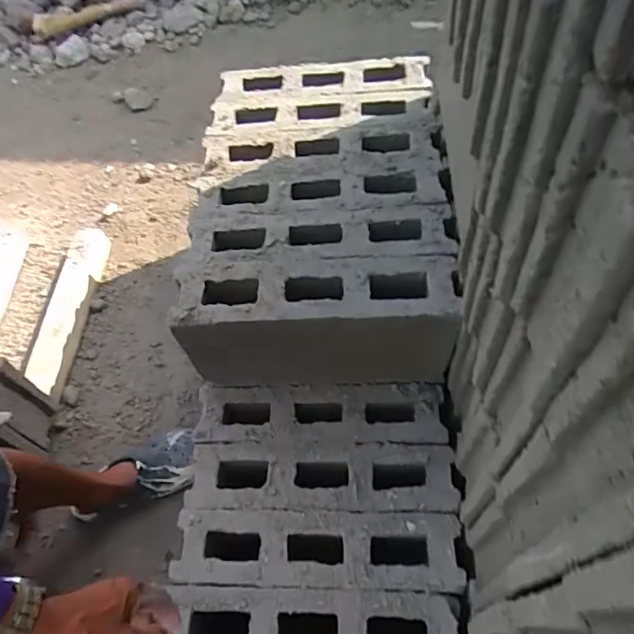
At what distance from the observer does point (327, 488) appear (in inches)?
29.62

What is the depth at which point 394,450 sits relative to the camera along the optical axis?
0.780m

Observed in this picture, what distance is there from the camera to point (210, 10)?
2.017 meters

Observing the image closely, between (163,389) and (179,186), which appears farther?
(179,186)

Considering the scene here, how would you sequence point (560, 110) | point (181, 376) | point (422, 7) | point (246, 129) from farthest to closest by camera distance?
1. point (422, 7)
2. point (181, 376)
3. point (246, 129)
4. point (560, 110)

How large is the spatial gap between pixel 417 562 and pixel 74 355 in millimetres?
868

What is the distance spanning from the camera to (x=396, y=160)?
0.839 m

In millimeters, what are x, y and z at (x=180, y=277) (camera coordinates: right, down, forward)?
(-195, -56, 728)

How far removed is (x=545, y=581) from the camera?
36.6 centimetres

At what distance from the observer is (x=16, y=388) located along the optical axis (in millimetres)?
891

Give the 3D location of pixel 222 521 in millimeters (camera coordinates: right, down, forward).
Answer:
(-138, 297, 739)

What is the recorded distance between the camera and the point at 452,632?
644 mm

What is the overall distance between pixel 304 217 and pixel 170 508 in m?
0.598

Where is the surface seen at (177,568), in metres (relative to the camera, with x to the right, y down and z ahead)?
(-0.194, 0.350, 0.708)

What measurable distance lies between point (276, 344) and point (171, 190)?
3.052 feet

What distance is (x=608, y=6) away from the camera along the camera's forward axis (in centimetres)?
21.2

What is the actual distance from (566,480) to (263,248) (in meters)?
0.521

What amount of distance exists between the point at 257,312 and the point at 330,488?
28.7 cm

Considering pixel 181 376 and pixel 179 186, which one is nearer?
pixel 181 376

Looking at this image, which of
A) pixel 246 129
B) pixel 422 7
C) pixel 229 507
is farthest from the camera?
pixel 422 7

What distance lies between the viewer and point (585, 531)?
0.904 feet

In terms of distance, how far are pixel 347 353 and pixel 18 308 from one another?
36.76 inches
